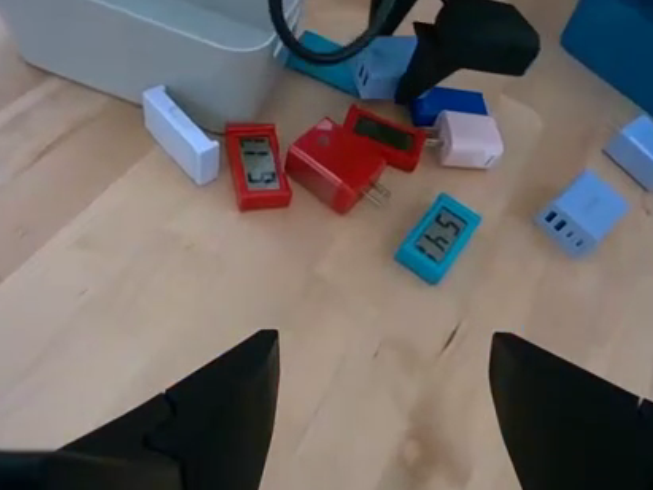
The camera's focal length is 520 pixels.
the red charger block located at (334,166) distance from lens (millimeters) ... 350
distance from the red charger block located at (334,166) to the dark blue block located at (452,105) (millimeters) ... 135
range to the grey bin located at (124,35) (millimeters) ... 320
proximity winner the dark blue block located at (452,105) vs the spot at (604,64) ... dark blue block located at (452,105)
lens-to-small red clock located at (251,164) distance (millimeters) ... 354
